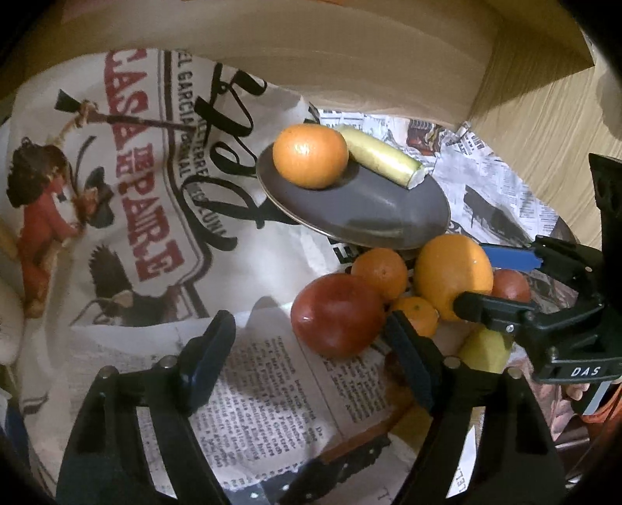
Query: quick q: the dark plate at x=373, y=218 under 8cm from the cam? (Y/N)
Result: N
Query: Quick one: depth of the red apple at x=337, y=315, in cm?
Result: 11.0cm
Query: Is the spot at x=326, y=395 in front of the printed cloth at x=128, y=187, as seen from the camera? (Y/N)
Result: Y
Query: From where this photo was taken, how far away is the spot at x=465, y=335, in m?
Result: 0.143m
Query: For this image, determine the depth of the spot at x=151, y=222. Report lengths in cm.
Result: 16.7cm
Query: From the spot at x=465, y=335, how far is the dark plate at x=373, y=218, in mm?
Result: 125mm
